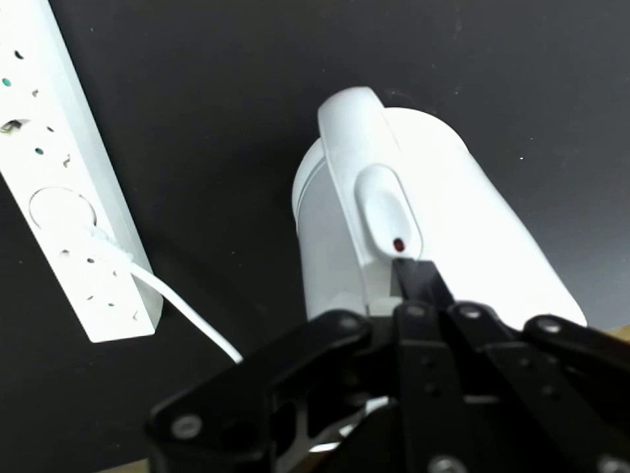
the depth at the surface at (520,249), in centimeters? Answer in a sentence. The surface at (520,249) lies at roughly 21 cm from the camera.
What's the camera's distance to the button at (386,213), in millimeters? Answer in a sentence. The button at (386,213) lies at roughly 179 mm from the camera.
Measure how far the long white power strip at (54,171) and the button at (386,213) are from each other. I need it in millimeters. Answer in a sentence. Taking depth into account, the long white power strip at (54,171) and the button at (386,213) are 219 mm apart.
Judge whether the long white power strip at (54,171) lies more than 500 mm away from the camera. no
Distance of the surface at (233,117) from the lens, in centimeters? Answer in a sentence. The range from the camera to the surface at (233,117) is 32 cm.
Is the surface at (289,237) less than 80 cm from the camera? yes
